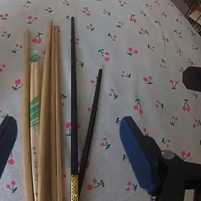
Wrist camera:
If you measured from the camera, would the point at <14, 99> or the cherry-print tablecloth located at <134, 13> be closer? The point at <14, 99>
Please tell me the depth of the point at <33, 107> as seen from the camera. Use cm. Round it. Approximately 17 centimetres
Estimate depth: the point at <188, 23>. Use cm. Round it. Approximately 29 centimetres
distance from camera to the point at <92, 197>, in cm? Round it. Approximately 16 centimetres
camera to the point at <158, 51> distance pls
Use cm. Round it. Approximately 25 centimetres
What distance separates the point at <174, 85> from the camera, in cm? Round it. Approximately 24 centimetres
